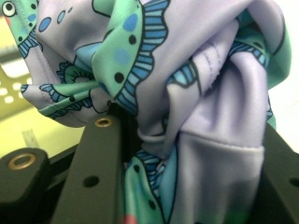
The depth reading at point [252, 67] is 6.4 cm.
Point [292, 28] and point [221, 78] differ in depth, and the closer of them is point [221, 78].
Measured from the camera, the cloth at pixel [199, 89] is 6.6 cm away.
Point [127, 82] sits 7.3 cm from the camera.
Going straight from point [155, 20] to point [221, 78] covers 3.0 cm.
